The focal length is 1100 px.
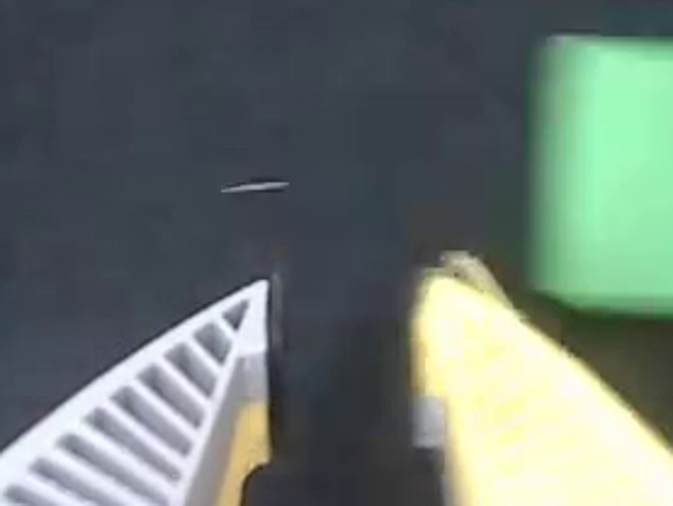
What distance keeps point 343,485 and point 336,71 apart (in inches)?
2.17

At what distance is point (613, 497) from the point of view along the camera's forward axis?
0.097m

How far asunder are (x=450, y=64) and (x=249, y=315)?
0.052 metres

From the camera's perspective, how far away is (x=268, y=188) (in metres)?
0.149

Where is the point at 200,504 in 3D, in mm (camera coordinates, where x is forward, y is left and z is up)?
(100, 12, -22)

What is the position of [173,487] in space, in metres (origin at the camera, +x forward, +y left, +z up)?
(0.098, 0.014, -0.020)

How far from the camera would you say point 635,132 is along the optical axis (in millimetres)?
144

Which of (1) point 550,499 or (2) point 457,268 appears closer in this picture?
(1) point 550,499

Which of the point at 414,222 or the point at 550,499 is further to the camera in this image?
the point at 414,222

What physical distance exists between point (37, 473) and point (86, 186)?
0.057m

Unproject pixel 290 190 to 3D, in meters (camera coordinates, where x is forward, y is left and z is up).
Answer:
(0.149, 0.006, 0.008)

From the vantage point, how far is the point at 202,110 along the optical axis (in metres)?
0.148

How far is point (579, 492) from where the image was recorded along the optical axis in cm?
9.8

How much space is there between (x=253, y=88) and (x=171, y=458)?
0.208ft

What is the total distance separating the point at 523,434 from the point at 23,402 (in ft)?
0.232

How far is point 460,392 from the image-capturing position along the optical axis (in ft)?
0.371

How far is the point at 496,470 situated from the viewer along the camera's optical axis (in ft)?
0.332

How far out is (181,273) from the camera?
0.148 m

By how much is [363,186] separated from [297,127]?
0.012 meters

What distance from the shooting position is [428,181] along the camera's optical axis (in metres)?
0.151
